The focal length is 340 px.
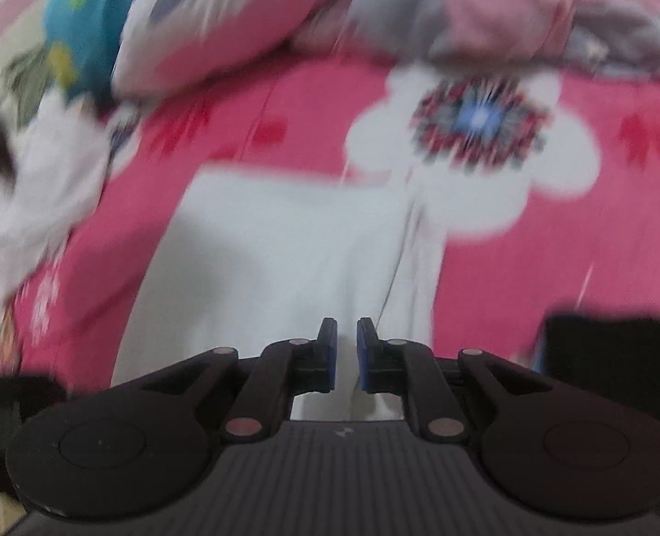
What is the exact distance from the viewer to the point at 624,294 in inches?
6.55

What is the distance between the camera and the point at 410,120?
291mm

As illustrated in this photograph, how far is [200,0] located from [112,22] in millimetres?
287

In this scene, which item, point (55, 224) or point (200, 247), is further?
point (55, 224)

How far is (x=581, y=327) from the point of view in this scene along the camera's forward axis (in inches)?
4.43

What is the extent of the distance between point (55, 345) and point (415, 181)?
0.457m

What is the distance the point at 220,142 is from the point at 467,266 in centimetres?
31.1

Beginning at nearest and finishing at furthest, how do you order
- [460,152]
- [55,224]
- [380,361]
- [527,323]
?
[380,361]
[527,323]
[460,152]
[55,224]

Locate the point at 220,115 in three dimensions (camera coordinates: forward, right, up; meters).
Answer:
(0.401, -0.144, 0.195)

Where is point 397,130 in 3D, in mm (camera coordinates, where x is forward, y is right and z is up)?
(291, 61, 125)

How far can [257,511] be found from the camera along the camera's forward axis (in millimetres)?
40

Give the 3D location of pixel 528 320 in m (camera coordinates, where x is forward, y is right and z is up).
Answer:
(0.187, 0.122, -0.034)

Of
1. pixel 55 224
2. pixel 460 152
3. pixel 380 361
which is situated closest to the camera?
pixel 380 361

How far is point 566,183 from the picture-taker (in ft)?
0.701

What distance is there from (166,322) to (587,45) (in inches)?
18.54

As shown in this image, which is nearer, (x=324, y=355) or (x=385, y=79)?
(x=324, y=355)

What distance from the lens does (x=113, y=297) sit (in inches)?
12.72

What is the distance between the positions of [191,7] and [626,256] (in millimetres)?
468

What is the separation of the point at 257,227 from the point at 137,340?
14.1 cm

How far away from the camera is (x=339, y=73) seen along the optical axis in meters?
0.355

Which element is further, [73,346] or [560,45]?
[73,346]

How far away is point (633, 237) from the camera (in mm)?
177

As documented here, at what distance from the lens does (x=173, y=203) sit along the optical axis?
1.162 feet
